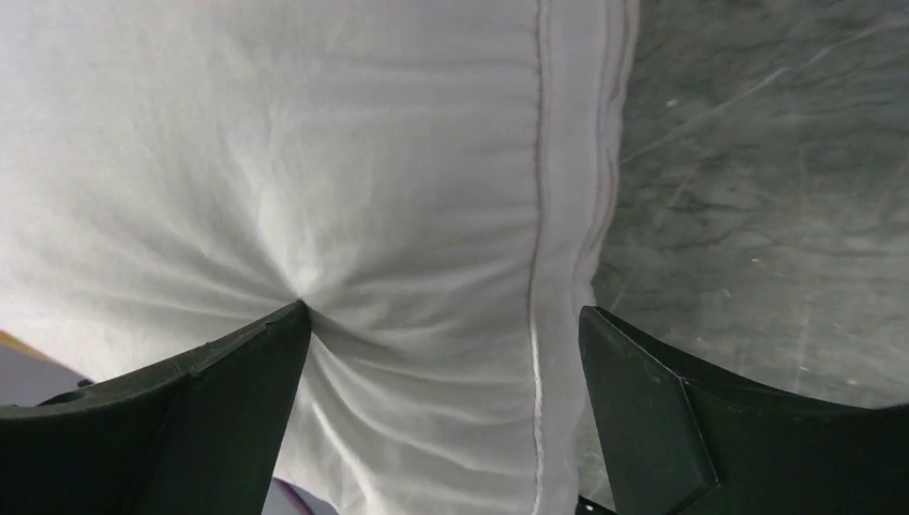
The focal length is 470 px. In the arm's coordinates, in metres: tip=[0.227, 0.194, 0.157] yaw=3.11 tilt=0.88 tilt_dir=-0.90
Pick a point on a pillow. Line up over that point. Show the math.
Pillow: at (415, 220)
Spot straight below the gripper: (445, 313)
Offset right in the image: about -0.006 m
Offset up in the image: about 0.030 m
Image right, in the arm's axes = (cos(yaw), sin(yaw)) = (cos(3.11), sin(3.11)) = (-1.000, 0.032)
Image up, in the arm's axes = (-sin(yaw), cos(yaw)) = (-0.032, -1.000)
Move = offset right * image right + offset up * image up = -0.006 * (-1.000, 0.032) + 0.030 * (-0.032, -1.000) = (0.005, -0.030) m
Goal = tip + move = (0.227, 0.194) + (0.005, -0.030) = (0.232, 0.164) m
Distance to move = sqrt(0.005^2 + (-0.030)^2) = 0.030 m
Lined up to begin with (within 0.02 m)? 0.030 >= 0.02, so no
